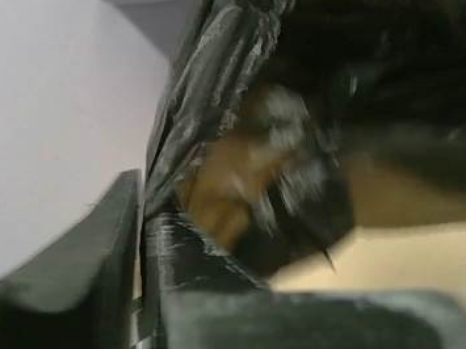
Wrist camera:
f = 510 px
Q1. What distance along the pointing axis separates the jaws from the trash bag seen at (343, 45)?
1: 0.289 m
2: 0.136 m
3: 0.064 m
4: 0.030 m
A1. 3

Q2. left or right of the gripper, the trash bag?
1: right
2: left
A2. 1

